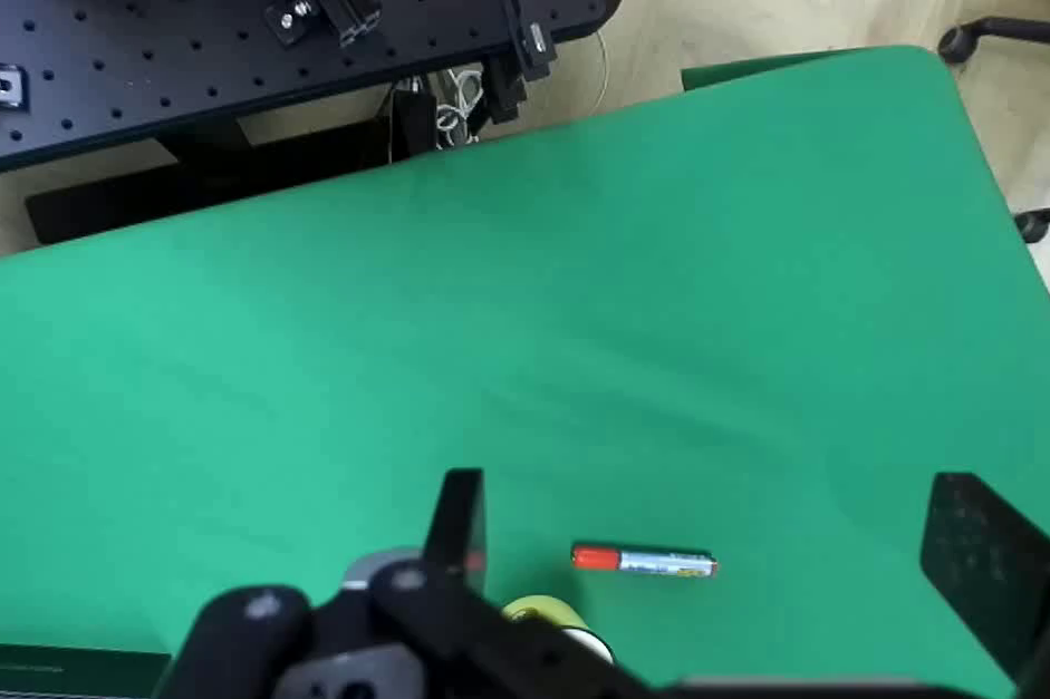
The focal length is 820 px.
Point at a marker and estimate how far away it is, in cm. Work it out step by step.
Position in the image: (594, 559)
Opposite edges: (571, 556), (717, 567)
Apparent span = sqrt((717 - 571)^2 + (567 - 556)^2) = 146 px
Physical span: about 13.0 cm
Depth = focal length * physical span / apparent span = 820 * 13.0 / 146 = 73.0 cm
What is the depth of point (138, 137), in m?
0.566
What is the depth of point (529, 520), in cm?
67.6
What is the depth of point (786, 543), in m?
0.741
